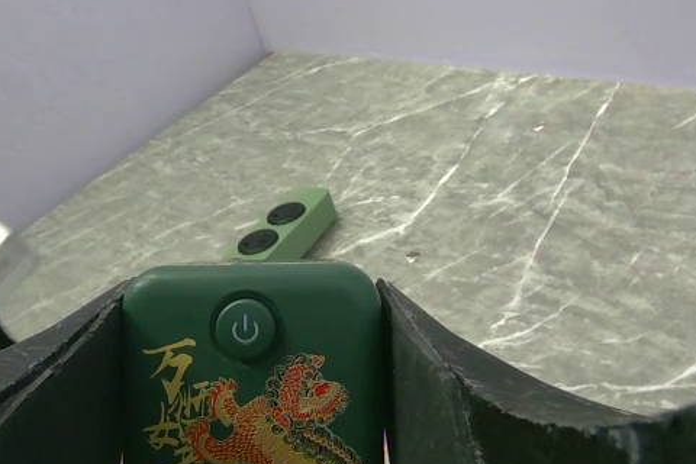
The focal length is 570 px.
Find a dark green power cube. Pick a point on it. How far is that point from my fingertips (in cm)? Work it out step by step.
Where the fingertips would meet: pixel (255, 295), depth ≈ 14.9 cm
Dark green power cube: pixel (254, 361), depth ≈ 11.7 cm
Ahead = object depth - fingertip depth = 11.7 - 14.9 = -3.2 cm
Right of the fingertips ≈ 0.1 cm
Down from the fingertips ≈ 1.0 cm
Total distance = sqrt(ahead^2 + right^2 + down^2) = sqrt((-3.2)^2 + 0.1^2 + 1.0^2) = 3.4 cm
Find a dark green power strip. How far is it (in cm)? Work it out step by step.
Location: (302, 216)
Edge pixels: (267, 214), (305, 252)
Size in the image = sqrt((305 - 267)^2 + (252 - 214)^2) = 54 px
Physical size ≈ 4.9 cm
Distance from the camera = focal length * physical size / size in the image = 570 * 4.9 / 54 = 51.7 cm
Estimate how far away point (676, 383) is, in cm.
32.0
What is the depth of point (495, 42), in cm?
63.3
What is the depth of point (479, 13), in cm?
62.5
